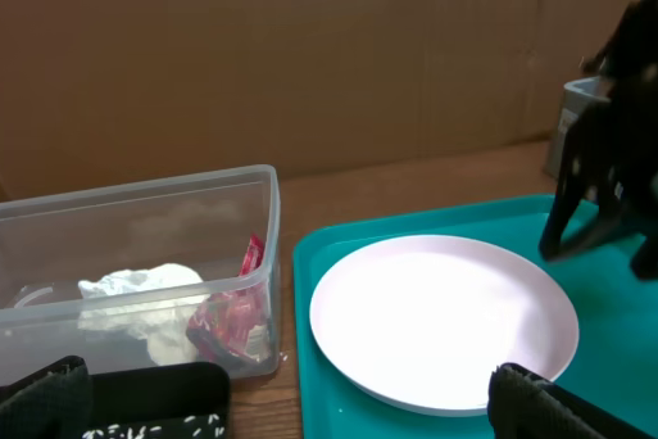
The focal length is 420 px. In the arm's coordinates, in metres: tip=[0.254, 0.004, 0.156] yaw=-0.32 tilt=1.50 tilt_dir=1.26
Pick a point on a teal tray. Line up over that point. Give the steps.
Teal tray: pixel (634, 371)
Spot straight below the gripper: below the picture
Error right in the picture ≈ 0.199 m
Error up in the picture ≈ 0.119 m
Picture right, in the arm's axes = (cos(yaw), sin(yaw)) = (cos(-0.32), sin(-0.32)) = (0.949, -0.315)
Picture up, in the arm's axes = (-sin(yaw), cos(yaw)) = (0.315, 0.949)
Move = error right * picture right + error up * picture up = 0.199 * (0.949, -0.315) + 0.119 * (0.315, 0.949) = (0.226, 0.050) m
Goal = tip + move = (0.254, 0.004) + (0.226, 0.050) = (0.480, 0.054) m
Distance to move = sqrt(0.226^2 + 0.050^2) = 0.231 m
Lined up before the move (within 0.02 m)? 0.231 >= 0.02, so no
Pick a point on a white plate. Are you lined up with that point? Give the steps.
White plate: pixel (438, 307)
Spot straight below the gripper: below the picture
Error right in the picture ≈ 0.096 m
Error up in the picture ≈ 0.193 m
Picture right, in the arm's axes = (cos(yaw), sin(yaw)) = (cos(-0.32), sin(-0.32)) = (0.949, -0.315)
Picture up, in the arm's axes = (-sin(yaw), cos(yaw)) = (0.315, 0.949)
Move = error right * picture right + error up * picture up = 0.096 * (0.949, -0.315) + 0.193 * (0.315, 0.949) = (0.152, 0.153) m
Goal = tip + move = (0.254, 0.004) + (0.152, 0.153) = (0.406, 0.157) m
Distance to move = sqrt(0.152^2 + 0.153^2) = 0.216 m
Lined up (within 0.02 m)? 0.216 >= 0.02, so no
